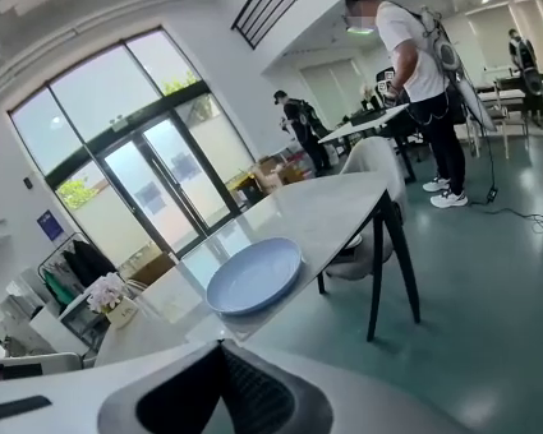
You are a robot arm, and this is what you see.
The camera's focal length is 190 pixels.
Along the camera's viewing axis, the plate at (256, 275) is 47 centimetres out.
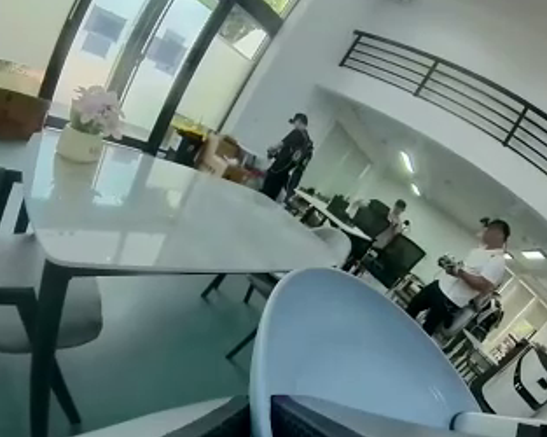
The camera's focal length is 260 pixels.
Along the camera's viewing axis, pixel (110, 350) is 86 centimetres out.
